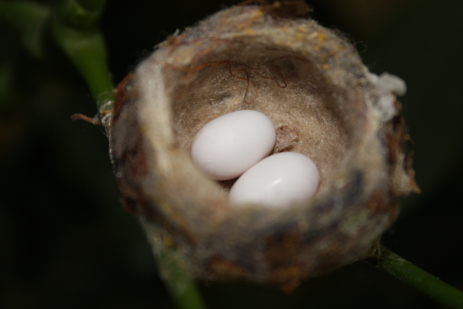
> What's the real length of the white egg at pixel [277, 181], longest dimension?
0.5 inches
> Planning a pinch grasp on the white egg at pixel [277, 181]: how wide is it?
0.3 inches
